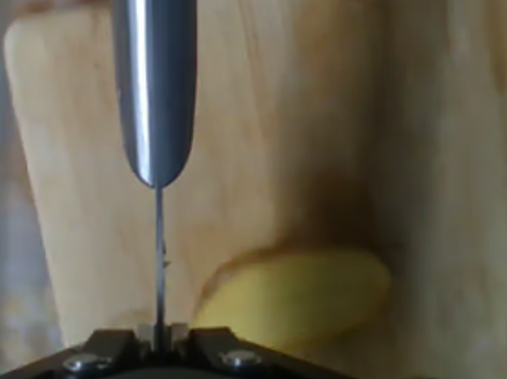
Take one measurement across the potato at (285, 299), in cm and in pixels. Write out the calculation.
True span ≈ 7.7 cm
Edges: (201, 299), (387, 299)
Span in the image = 387 - 201 = 186 px
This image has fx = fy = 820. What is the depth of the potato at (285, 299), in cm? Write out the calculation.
Depth = focal length * true span / span in the image = 820 * 7.7 / 186 = 33.9 cm
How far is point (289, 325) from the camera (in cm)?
33.5
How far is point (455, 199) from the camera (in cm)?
34.5
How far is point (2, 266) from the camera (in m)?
0.360
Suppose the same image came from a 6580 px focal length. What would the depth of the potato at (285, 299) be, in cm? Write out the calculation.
Depth = focal length * true span / span in the image = 6580 * 7.7 / 186 = 272.4 cm
